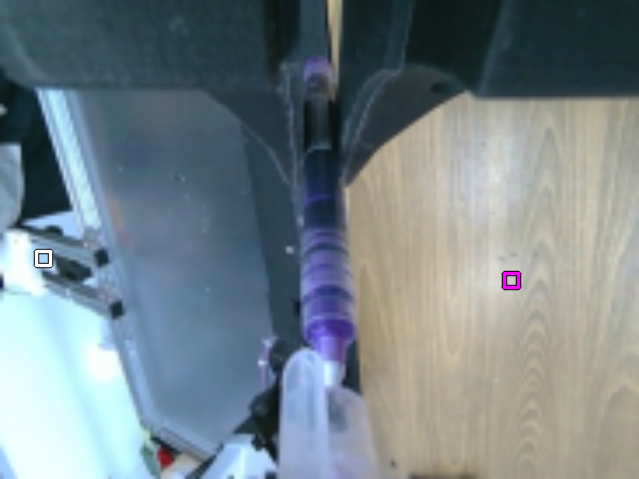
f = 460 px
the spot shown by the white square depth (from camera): 39.0 in
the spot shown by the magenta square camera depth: 16.1 in
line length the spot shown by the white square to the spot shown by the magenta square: 38.2 in
